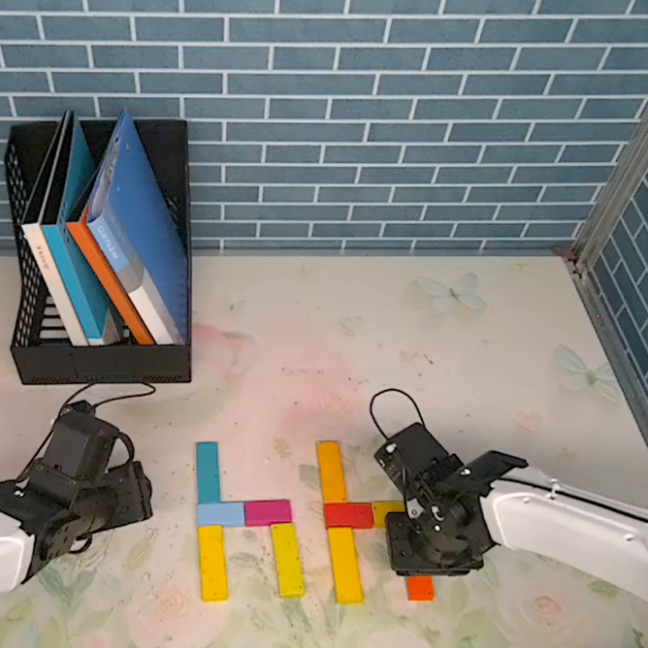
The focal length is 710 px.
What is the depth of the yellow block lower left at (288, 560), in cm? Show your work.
Edge pixels: (283, 522), (292, 599)
Real size ≈ 9.4 cm
Size in pixels = √((292 − 283)² + (599 − 522)²) = 78 px
Depth = focal length × real size / size in pixels = 710 × 9.4 / 78 = 85.6 cm
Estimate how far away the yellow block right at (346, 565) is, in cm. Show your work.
Edge pixels: (341, 526), (350, 604)
Real size ≈ 9.3 cm
Size in pixels = √((350 − 341)² + (604 − 526)²) = 79 px
Depth = focal length × real size / size in pixels = 710 × 9.3 / 79 = 83.6 cm
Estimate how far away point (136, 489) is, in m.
0.811
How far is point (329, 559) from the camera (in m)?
0.898
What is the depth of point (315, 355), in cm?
110.2
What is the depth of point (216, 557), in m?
0.892
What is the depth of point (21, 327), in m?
1.058
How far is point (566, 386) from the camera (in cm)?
108.0
